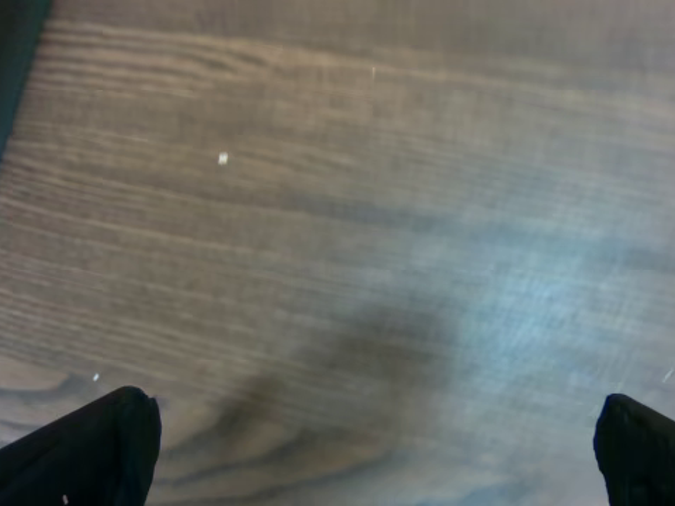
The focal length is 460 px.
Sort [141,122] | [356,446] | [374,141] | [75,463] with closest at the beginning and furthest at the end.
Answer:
[75,463] → [356,446] → [374,141] → [141,122]

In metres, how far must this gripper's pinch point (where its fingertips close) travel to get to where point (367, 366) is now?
0.08

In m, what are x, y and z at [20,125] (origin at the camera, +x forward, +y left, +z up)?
(0.229, 0.151, 0.061)

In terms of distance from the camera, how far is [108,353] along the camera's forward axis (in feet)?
0.64

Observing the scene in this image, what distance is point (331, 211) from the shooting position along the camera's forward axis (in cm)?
19.0

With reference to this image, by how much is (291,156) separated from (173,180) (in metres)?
0.05

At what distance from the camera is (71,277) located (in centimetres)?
20.6

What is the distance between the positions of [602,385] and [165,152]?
20.3 centimetres

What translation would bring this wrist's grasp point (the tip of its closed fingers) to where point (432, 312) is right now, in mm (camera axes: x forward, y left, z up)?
(78, -30, 11)

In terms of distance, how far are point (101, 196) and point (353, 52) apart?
13.0 centimetres

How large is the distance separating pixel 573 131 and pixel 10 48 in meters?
0.25

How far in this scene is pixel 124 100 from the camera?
222mm

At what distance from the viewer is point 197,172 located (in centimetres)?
20.6

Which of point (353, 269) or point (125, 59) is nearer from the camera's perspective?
point (353, 269)

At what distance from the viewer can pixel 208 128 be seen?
21.0 centimetres

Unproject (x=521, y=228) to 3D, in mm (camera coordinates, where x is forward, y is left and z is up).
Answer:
(174, -72, 10)

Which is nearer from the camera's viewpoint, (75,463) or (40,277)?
(75,463)

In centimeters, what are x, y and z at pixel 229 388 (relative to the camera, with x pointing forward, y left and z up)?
(18.1, 4.1, -5.3)

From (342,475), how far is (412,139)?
135 millimetres

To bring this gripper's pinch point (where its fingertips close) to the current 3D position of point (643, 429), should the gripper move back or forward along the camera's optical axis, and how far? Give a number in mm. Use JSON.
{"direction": "back", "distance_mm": 19}

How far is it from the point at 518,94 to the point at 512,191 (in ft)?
0.14

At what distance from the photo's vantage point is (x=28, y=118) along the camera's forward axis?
0.753ft

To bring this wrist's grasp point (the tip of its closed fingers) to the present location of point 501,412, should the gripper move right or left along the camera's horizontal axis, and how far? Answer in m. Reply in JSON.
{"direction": "right", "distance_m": 0.052}

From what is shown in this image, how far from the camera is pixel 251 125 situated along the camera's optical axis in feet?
0.68

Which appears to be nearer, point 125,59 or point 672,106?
point 672,106

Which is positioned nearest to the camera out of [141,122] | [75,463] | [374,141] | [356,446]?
[75,463]

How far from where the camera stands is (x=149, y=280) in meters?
0.20
